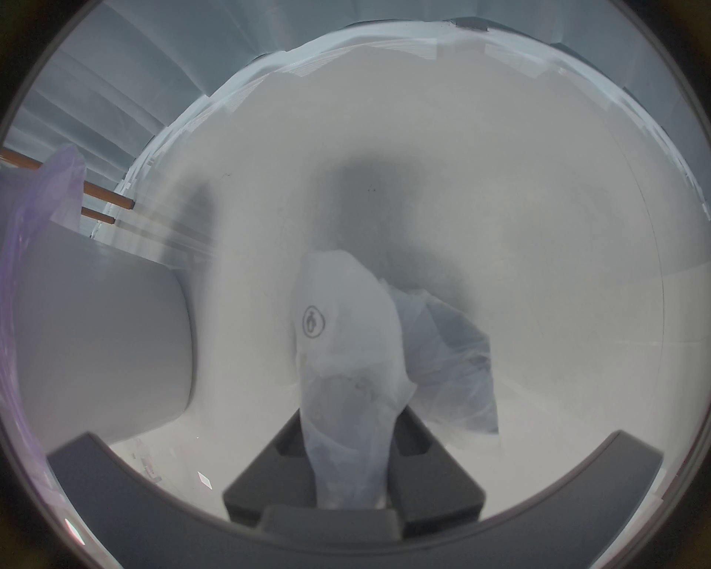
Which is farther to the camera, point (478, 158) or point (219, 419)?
point (219, 419)

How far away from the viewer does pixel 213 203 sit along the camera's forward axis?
0.16 m

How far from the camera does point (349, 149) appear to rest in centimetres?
12.8

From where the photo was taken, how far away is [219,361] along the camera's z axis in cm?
13.2

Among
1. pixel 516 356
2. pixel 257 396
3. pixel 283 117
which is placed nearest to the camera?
pixel 516 356

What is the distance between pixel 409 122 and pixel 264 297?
17.3cm

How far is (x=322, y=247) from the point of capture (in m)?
0.12

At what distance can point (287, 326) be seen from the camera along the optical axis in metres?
0.12

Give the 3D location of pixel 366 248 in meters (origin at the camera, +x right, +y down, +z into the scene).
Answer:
(0.007, -0.022, 0.114)

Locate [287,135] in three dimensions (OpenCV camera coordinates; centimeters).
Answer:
(-6.4, -14.3, 14.9)

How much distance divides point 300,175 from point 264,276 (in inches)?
3.28

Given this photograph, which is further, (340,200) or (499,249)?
(340,200)

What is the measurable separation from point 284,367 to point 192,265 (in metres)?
0.14

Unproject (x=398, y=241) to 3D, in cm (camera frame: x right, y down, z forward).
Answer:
(2.6, -2.5, 10.9)

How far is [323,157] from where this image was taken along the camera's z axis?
133mm

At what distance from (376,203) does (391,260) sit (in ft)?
0.13

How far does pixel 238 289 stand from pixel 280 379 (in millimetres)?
75

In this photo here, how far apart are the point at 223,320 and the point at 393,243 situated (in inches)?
5.62

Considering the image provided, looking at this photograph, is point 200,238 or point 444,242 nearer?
point 444,242

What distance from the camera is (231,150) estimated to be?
172mm

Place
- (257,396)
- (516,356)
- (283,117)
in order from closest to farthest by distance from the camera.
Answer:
(516,356) < (257,396) < (283,117)

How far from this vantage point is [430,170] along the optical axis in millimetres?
109

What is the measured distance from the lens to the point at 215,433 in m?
0.13
